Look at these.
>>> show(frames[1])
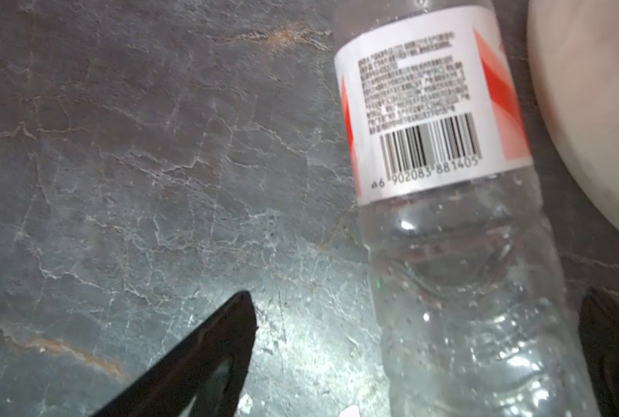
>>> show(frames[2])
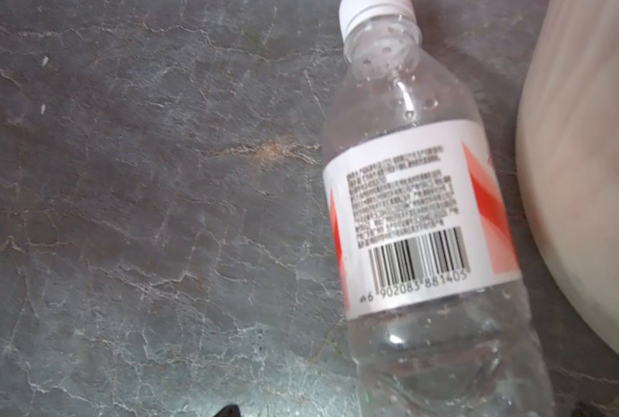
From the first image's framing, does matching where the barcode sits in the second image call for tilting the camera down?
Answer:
no
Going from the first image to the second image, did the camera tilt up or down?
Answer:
up
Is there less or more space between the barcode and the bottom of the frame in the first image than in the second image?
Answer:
more
